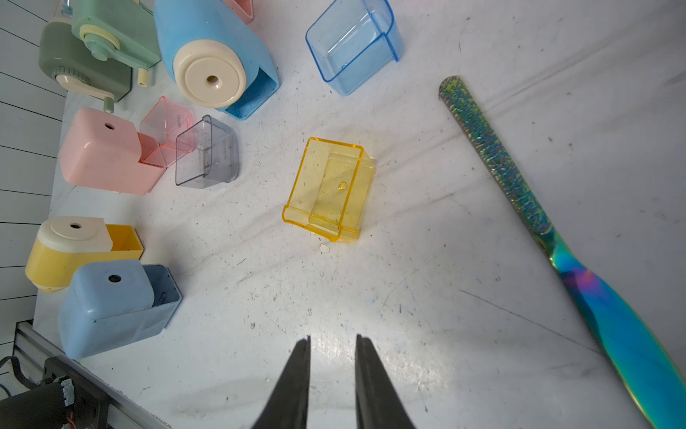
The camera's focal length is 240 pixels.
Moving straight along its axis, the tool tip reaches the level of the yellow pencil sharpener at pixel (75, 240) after 0.143 metres.
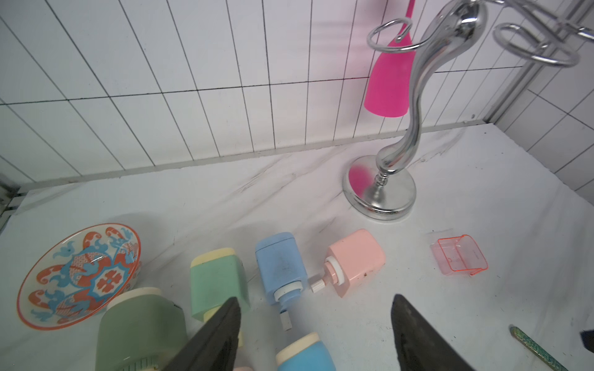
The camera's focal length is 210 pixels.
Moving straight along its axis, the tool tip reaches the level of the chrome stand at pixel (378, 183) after 0.301 metres.
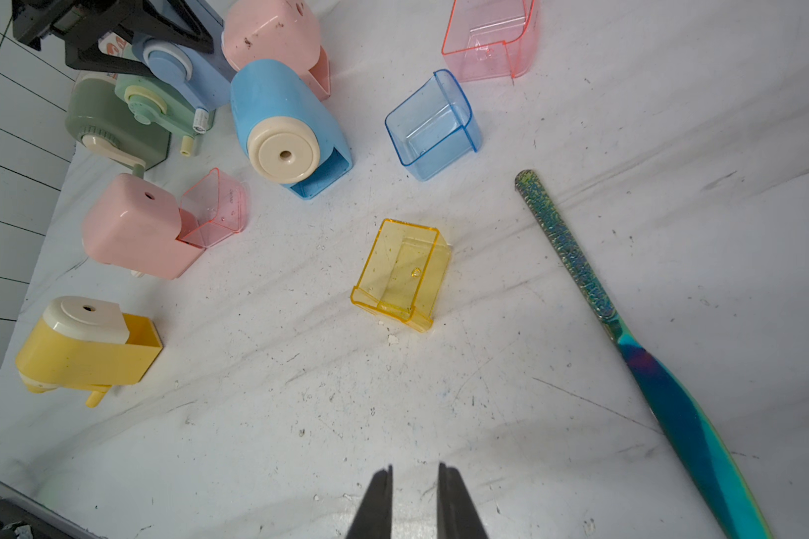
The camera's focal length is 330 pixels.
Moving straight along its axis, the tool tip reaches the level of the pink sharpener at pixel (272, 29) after 0.255 metres.
